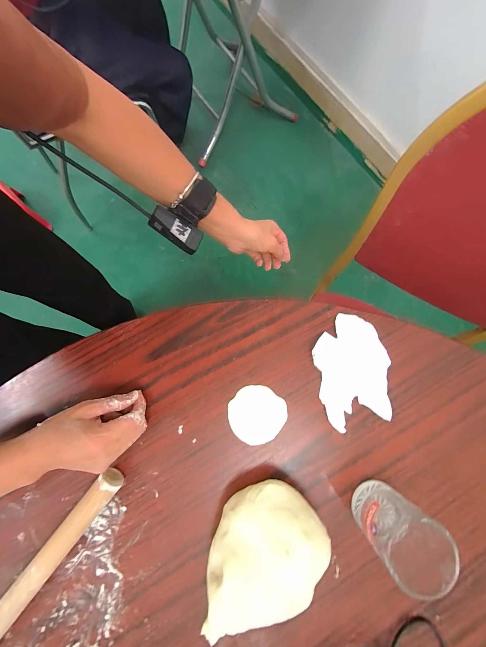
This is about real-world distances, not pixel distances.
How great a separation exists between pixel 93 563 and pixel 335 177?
1564 mm

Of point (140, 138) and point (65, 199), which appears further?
point (65, 199)

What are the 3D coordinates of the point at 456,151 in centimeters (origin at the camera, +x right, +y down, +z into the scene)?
(31.1, -25.0, 35.5)

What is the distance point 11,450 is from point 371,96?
1.630m

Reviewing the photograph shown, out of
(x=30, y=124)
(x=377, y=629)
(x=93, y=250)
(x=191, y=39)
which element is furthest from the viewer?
(x=191, y=39)

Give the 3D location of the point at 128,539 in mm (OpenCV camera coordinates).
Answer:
(-142, 266, 301)

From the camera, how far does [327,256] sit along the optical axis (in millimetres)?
1220

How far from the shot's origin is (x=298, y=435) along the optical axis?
1.055 ft

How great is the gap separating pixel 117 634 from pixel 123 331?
1.170 ft

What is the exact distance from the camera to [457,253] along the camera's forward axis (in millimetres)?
462

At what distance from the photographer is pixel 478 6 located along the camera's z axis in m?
0.781

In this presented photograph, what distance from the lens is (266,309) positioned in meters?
0.351

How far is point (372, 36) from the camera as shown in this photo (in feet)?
3.099

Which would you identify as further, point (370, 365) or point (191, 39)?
point (191, 39)

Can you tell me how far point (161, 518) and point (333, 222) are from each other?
1.347m

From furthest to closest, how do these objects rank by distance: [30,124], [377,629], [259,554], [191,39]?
[191,39]
[377,629]
[259,554]
[30,124]

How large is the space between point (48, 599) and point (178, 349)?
12.84 inches

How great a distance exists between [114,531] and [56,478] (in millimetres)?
101

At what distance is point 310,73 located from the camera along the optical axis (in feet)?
3.862

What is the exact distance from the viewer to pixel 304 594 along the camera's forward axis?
9.65 inches

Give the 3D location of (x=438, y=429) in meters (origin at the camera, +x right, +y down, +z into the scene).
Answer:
(0.257, 0.140, 0.322)

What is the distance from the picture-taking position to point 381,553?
0.237 metres

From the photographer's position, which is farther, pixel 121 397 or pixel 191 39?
pixel 191 39
